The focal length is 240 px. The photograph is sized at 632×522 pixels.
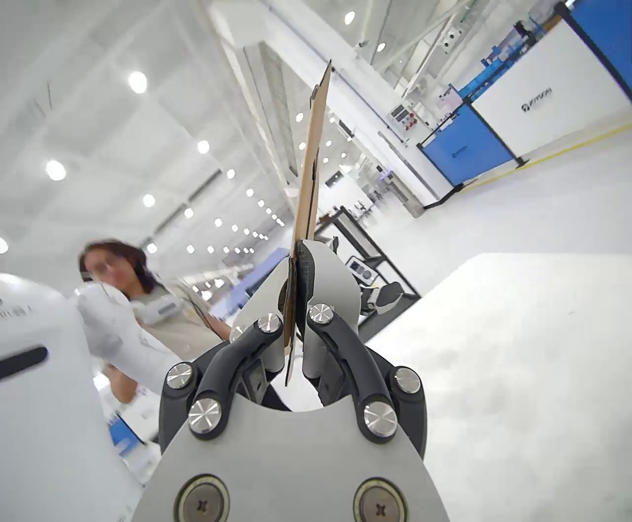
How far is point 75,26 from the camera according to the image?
195.5 centimetres

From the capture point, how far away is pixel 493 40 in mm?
3377

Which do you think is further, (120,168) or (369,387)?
(120,168)

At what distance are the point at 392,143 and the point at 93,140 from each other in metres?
3.925

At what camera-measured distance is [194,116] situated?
3.632 m

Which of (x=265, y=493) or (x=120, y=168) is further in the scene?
(x=120, y=168)

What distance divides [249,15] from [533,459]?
3851mm

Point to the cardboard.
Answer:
(310, 163)

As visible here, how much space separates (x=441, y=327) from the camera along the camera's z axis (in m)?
0.533

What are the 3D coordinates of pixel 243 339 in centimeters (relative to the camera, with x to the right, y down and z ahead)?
(-2.0, 3.0, 7.8)

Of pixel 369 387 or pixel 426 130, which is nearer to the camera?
pixel 369 387

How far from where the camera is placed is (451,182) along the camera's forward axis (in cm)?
358.6

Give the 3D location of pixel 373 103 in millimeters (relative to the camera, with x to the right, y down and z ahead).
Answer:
(954, -2026, 3221)

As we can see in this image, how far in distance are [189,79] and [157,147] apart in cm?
108.4

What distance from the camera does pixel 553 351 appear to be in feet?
0.974

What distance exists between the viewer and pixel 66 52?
2041 mm

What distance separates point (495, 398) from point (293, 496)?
41.9 centimetres

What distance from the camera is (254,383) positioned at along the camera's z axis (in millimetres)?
78
